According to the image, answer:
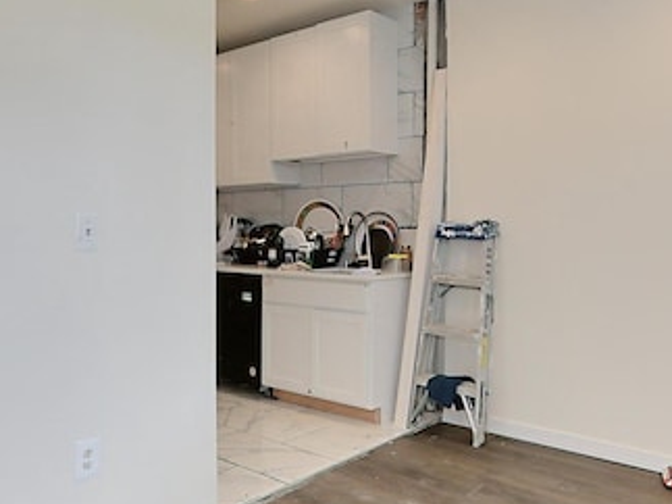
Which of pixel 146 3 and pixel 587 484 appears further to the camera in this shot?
pixel 587 484

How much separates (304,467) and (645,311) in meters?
1.73

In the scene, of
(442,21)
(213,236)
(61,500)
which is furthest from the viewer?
(442,21)

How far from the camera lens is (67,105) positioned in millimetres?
1859

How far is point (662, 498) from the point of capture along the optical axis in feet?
8.66

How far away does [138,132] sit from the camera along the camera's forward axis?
2044 mm

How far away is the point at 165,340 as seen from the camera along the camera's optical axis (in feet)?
7.05

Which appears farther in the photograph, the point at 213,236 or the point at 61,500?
the point at 213,236

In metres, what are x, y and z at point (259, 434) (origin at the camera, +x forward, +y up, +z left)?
(3.37, -0.96, 0.41)

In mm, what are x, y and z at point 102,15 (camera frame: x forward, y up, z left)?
(1937, 728, 718)

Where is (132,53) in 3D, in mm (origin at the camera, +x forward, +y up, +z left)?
(2014, 636, 653)

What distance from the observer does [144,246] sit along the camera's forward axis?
2.07m

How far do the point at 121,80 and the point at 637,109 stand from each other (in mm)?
2280

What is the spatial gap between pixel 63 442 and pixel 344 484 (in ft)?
4.23

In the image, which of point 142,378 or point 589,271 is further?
point 589,271

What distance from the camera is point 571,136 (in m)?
3.14

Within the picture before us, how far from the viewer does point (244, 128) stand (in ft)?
14.5

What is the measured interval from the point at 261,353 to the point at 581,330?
1.90m

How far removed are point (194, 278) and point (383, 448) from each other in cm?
151

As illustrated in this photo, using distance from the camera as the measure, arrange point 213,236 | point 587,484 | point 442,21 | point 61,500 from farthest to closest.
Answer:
point 442,21
point 587,484
point 213,236
point 61,500

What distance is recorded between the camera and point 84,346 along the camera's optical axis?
1.92 m

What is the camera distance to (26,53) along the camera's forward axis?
1.77m

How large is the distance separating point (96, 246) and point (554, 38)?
2.44m
